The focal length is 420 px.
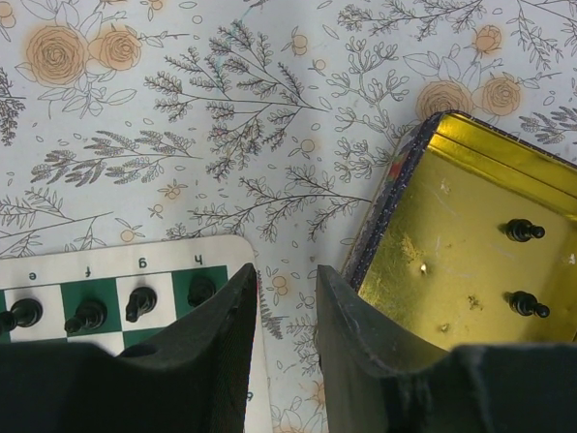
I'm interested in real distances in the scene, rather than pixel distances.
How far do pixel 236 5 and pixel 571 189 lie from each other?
252 millimetres

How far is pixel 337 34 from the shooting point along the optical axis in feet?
0.93

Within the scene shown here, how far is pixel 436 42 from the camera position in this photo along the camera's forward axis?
285 mm

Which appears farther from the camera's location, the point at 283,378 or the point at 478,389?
the point at 283,378

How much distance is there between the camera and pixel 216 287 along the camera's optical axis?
0.28 meters

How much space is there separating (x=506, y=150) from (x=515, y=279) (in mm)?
94

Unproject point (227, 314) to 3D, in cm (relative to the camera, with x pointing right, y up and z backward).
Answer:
(-1.4, -2.2, -9.6)

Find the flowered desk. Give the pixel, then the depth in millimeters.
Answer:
(69, 131), 276 millimeters

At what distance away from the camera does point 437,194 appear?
283 mm

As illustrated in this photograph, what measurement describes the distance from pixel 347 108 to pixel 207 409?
250 millimetres

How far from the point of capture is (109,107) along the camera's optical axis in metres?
0.28

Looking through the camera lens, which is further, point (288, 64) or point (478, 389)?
point (288, 64)

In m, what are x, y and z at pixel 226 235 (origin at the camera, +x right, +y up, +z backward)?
(-0.042, -0.013, -0.281)

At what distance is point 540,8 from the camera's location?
0.941ft

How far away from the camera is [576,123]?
29.0cm

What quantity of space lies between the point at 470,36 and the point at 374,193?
12.6 centimetres

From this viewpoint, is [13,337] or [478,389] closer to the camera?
[478,389]

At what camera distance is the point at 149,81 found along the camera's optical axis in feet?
0.91

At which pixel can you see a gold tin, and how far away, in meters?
(446, 237), 0.284 meters
